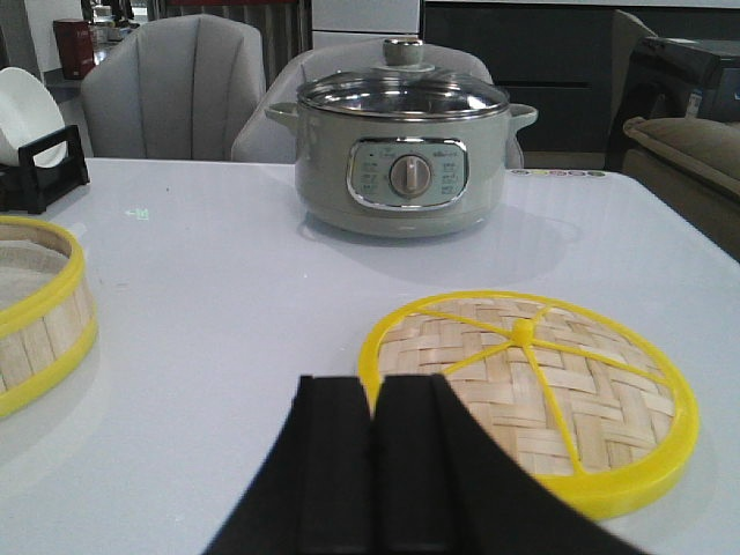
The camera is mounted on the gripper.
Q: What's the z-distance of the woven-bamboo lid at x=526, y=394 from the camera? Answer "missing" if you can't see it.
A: 0.347 m
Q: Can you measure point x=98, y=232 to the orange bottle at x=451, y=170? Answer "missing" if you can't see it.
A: missing
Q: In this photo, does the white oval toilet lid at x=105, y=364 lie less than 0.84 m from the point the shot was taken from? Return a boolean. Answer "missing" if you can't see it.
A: missing
